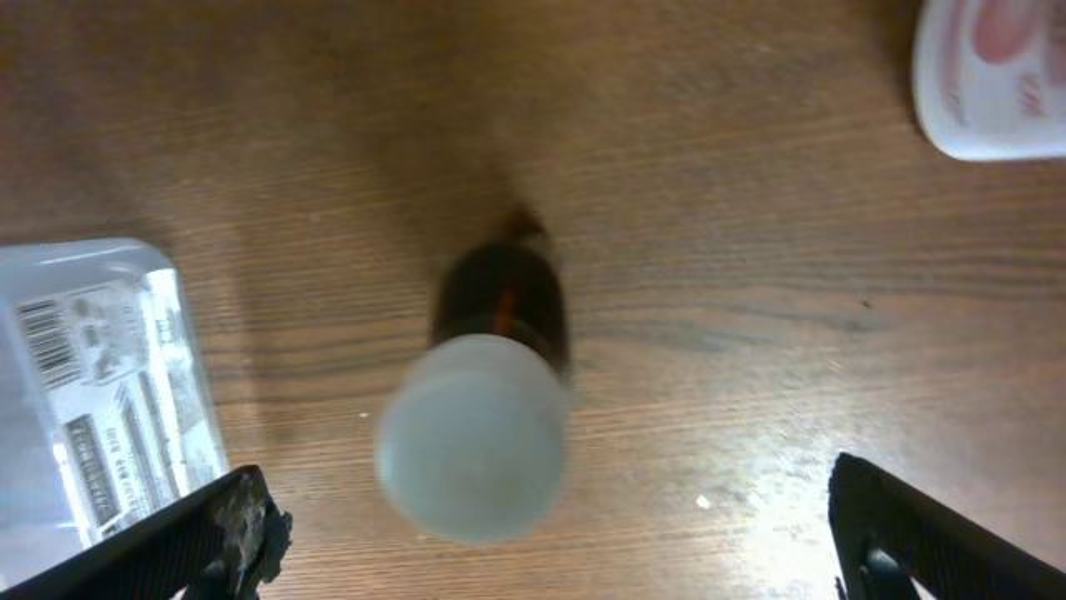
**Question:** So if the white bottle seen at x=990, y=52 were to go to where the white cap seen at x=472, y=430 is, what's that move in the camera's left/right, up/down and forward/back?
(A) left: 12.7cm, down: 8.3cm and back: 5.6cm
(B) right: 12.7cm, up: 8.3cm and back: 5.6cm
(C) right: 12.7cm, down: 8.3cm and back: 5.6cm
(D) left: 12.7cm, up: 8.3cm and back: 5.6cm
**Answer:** A

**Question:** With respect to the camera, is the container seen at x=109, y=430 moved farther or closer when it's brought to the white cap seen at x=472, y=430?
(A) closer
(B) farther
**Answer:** A

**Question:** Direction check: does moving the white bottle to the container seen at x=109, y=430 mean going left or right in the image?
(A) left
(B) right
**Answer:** A

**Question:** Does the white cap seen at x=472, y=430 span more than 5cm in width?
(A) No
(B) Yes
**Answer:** A

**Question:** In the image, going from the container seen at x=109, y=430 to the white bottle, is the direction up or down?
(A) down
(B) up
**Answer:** B

